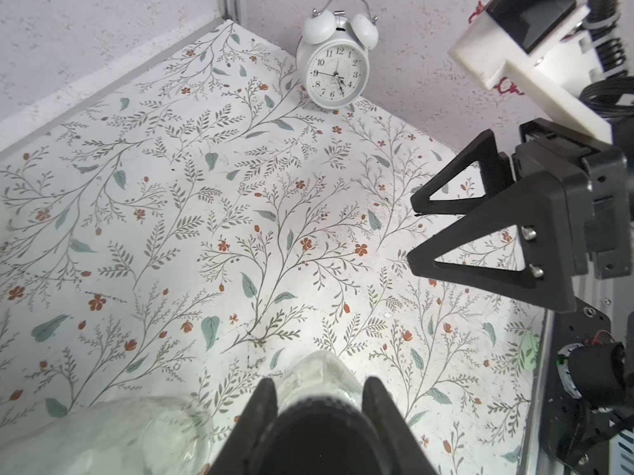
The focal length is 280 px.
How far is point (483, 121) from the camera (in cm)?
48.9
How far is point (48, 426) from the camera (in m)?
0.246
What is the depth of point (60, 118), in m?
0.386
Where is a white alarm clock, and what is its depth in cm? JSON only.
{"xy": [336, 42], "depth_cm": 38.5}
